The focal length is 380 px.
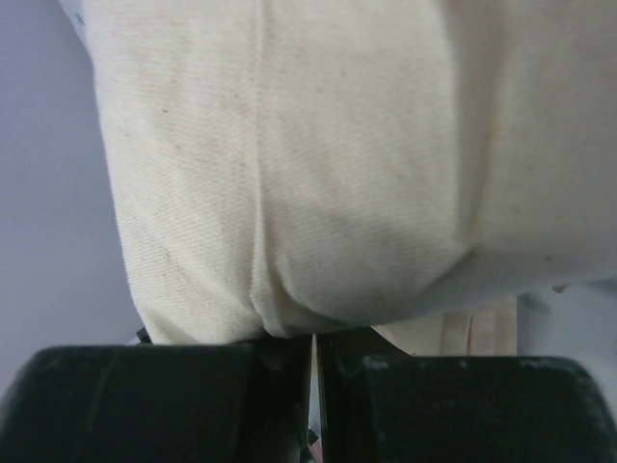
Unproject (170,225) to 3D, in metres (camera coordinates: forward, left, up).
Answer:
(0.080, 0.031, 0.003)

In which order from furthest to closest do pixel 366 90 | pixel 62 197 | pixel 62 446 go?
pixel 62 197 → pixel 366 90 → pixel 62 446

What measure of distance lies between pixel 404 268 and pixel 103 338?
80.9 centimetres

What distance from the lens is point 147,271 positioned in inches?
3.45

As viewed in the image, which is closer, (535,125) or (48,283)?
(535,125)

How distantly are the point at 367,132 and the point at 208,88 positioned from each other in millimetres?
31

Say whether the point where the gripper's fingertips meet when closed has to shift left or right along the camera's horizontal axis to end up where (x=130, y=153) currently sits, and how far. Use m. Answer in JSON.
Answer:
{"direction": "left", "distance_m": 0.038}

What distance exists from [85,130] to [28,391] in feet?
2.227

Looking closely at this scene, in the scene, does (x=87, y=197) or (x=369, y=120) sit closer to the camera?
(x=369, y=120)

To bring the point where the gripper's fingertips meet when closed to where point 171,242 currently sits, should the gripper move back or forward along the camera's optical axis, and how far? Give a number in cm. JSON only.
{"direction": "back", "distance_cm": 6.8}

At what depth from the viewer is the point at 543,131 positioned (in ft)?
0.244

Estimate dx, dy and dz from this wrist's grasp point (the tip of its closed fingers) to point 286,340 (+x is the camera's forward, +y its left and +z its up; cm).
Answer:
(-6.6, 0.5, -0.5)

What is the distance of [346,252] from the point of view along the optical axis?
7.4 centimetres

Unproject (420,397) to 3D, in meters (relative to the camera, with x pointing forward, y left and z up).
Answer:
(0.031, -0.009, -0.013)

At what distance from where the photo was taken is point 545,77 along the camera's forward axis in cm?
7.2

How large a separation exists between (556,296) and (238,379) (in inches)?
5.33

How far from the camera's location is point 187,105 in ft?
0.236

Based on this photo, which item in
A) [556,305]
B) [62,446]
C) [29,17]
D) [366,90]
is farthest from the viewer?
[29,17]

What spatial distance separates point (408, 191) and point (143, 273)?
0.063 m

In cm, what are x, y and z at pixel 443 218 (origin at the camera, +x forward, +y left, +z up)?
(7.2, -2.4, 0.4)

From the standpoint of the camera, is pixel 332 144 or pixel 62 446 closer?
pixel 62 446

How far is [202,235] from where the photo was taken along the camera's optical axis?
0.252 ft

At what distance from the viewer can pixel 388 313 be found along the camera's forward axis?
0.085 meters

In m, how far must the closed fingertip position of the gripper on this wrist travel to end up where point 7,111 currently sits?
0.607

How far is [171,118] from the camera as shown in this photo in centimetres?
7.3

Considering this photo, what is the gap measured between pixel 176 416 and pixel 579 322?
144mm

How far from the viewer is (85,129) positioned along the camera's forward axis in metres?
0.591
